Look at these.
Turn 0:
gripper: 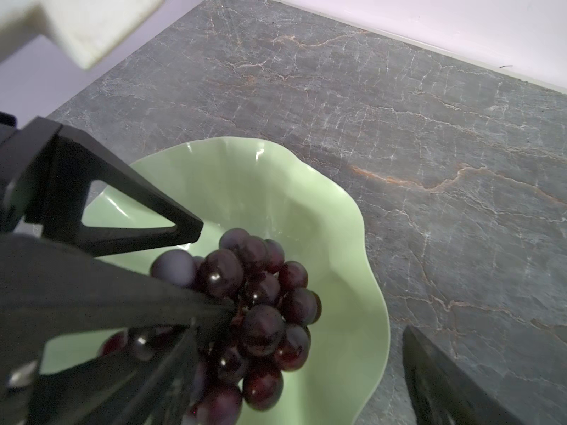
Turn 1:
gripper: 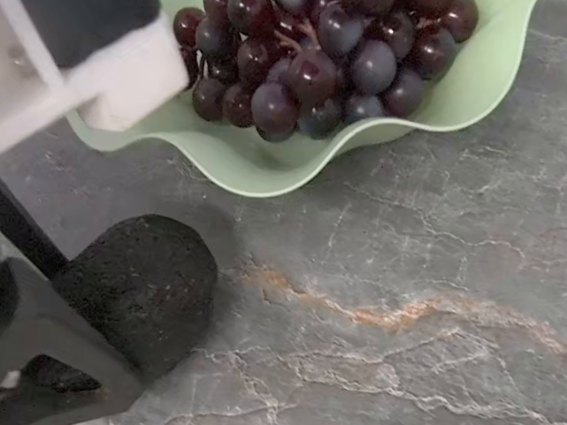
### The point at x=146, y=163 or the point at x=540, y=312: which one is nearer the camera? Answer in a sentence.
Looking at the point at x=146, y=163 and the point at x=540, y=312, what sits nearer the lens is the point at x=540, y=312.

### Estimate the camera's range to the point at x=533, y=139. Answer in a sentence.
In camera coordinates, the point at x=533, y=139 has a depth of 26.9cm.

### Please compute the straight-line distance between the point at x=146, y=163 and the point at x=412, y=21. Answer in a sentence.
The direct distance between the point at x=146, y=163 and the point at x=412, y=21 works out to 14.1cm.

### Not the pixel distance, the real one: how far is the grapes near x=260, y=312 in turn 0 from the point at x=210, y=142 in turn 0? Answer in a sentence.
A straight line from the grapes near x=260, y=312 in turn 0 to the point at x=210, y=142 in turn 0 would be 13.9cm long.

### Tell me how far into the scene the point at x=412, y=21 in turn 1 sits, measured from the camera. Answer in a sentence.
The range from the camera to the point at x=412, y=21 in turn 1 is 25.1cm.

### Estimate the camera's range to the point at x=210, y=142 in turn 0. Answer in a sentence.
From the lens, the point at x=210, y=142 in turn 0 is about 19.5cm away.

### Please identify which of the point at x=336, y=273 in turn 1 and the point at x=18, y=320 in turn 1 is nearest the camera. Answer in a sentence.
Of the point at x=336, y=273 in turn 1 and the point at x=18, y=320 in turn 1, the shallower in depth is the point at x=18, y=320 in turn 1.

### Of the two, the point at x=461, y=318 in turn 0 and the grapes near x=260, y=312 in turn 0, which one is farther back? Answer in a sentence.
Out of the point at x=461, y=318 in turn 0 and the grapes near x=260, y=312 in turn 0, the one further from the camera is the point at x=461, y=318 in turn 0.

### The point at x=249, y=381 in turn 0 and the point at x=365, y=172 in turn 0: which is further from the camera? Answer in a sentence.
Between the point at x=249, y=381 in turn 0 and the point at x=365, y=172 in turn 0, the greater distance from the camera belongs to the point at x=365, y=172 in turn 0.

